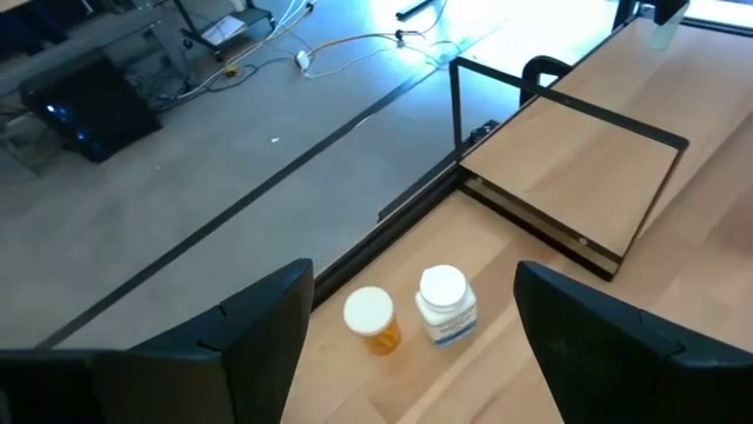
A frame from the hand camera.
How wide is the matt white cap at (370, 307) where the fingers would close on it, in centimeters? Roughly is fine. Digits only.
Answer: 4
